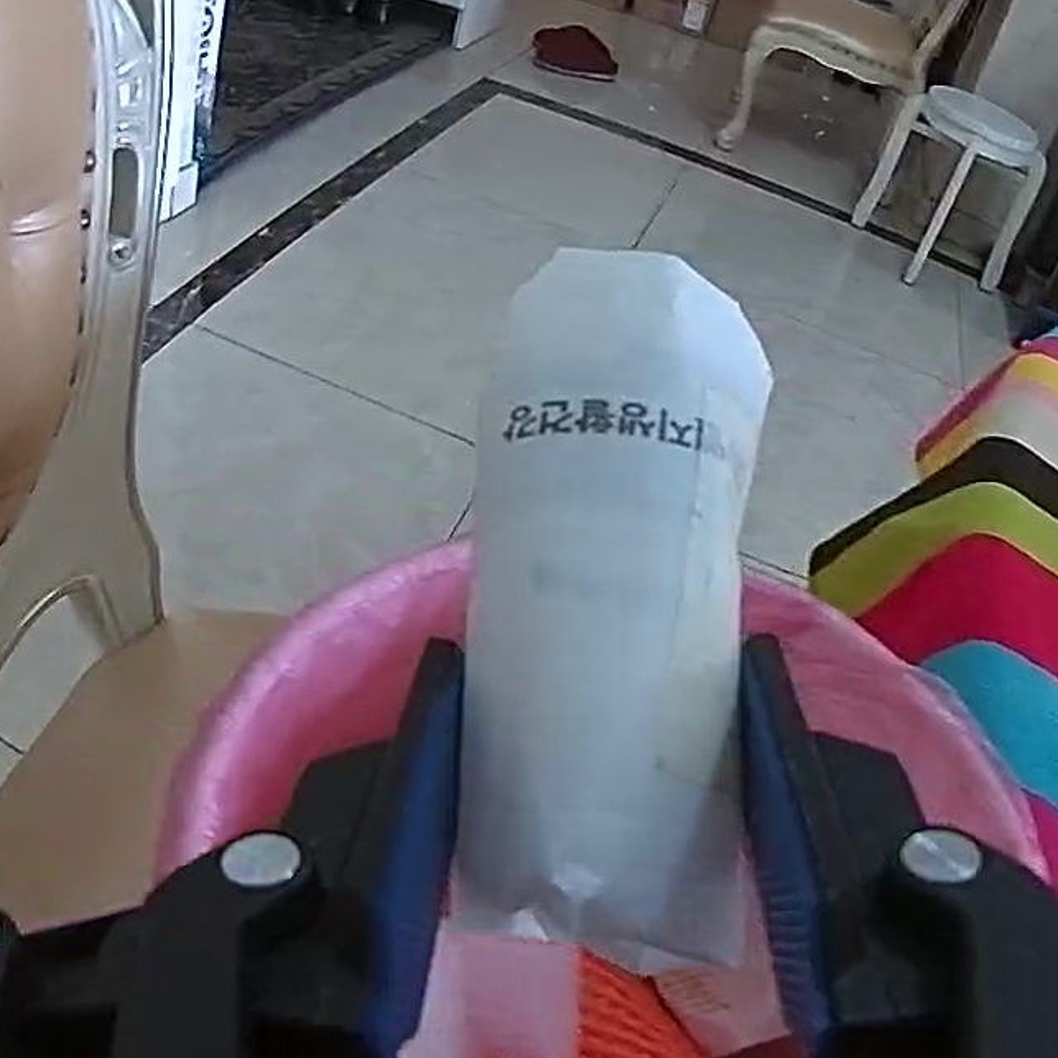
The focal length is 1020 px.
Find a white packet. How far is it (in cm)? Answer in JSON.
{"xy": [629, 389], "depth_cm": 12.9}
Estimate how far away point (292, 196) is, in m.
2.058
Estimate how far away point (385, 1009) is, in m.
0.067
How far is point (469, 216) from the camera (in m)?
2.188
